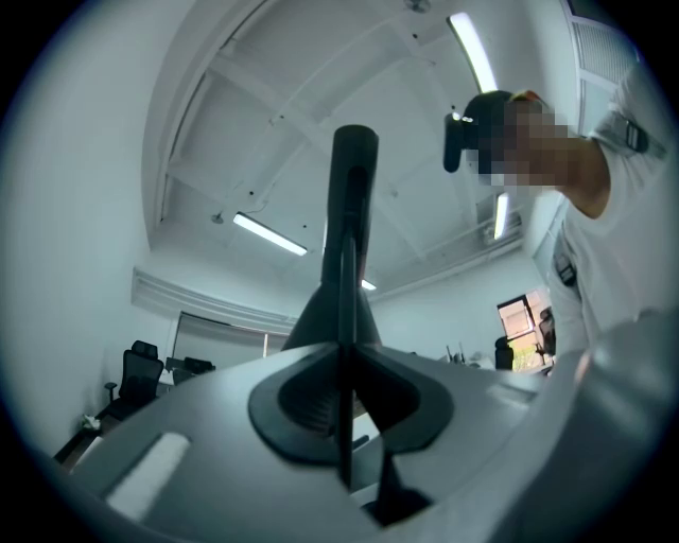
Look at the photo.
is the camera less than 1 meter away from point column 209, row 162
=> no
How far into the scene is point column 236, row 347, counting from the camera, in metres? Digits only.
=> 2.58
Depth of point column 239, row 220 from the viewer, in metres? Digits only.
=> 1.86
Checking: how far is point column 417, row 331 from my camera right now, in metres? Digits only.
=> 3.65
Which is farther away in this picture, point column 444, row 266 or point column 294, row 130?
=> point column 444, row 266
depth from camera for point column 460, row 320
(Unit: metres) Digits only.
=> 3.07
